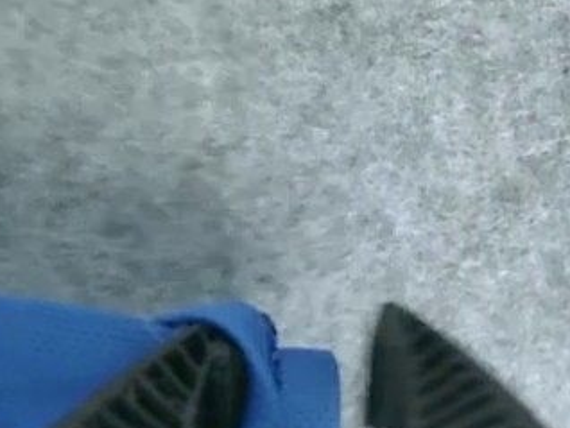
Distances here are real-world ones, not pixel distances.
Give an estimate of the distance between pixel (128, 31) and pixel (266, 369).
7.8 centimetres
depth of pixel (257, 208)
16.0 centimetres
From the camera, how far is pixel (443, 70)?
15.8 centimetres
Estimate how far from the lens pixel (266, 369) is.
12.0 centimetres
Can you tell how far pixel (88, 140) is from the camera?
16.2 centimetres
